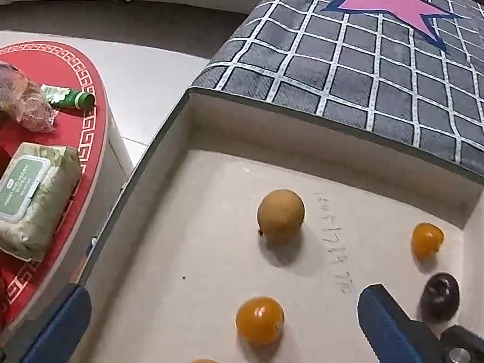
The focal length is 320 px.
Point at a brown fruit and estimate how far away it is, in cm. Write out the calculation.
Pixel: (280, 214)
Edges: (271, 242), (288, 190)
Span in the image = √((288 - 271)² + (242 - 190)²) = 55 px
Real span ≈ 2.9 cm
Depth = focal length · real span / span in the image = 320 · 2.9 / 55 = 16.9 cm
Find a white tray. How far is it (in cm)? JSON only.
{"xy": [178, 257], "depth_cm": 17.3}
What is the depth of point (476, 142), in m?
0.21
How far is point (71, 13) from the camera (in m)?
1.34
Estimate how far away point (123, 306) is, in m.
0.16
